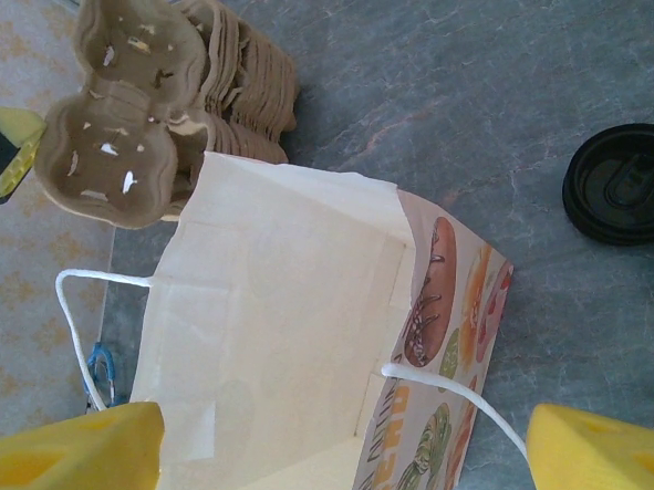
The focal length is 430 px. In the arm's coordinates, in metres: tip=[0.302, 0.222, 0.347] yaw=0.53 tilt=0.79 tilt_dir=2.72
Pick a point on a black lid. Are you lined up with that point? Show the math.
Black lid: at (630, 179)
Spot straight below the gripper: (538, 356)
Gap right in the picture ≈ 0.079 m
Gap up in the picture ≈ 0.137 m
Picture right, in the arm's axes = (cos(yaw), sin(yaw)) = (cos(0.53), sin(0.53)) = (0.863, 0.506)
Picture up, in the arm's axes = (-sin(yaw), cos(yaw)) = (-0.506, 0.863)
Move = gap right × picture right + gap up × picture up = 0.079 × (0.863, 0.506) + 0.137 × (-0.506, 0.863) = (-0.001, 0.158) m
Target = tip + move = (0.302, 0.222) + (-0.001, 0.158) = (0.301, 0.380) m
Length of the move = √((-0.001)² + 0.158²) = 0.158 m
Lined up (within 0.02 m)? 0.158 ≥ 0.02, so no
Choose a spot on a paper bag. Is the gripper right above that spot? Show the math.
Paper bag: at (260, 253)
Spot straight below the gripper: (538, 356)
Gap right in the picture ≈ -0.122 m
Gap up in the picture ≈ 0.065 m
Picture right, in the arm's axes = (cos(yaw), sin(yaw)) = (cos(0.53), sin(0.53)) = (0.863, 0.506)
Picture up, in the arm's axes = (-sin(yaw), cos(yaw)) = (-0.506, 0.863)
Move = gap right × picture right + gap up × picture up = -0.122 × (0.863, 0.506) + 0.065 × (-0.506, 0.863) = (-0.138, -0.006) m
Target = tip + move = (0.302, 0.222) + (-0.138, -0.006) = (0.164, 0.216) m
Length of the move = √((-0.138)² + (-0.006)²) = 0.138 m
Lined up (within 0.02 m)? 0.138 ≥ 0.02, so no
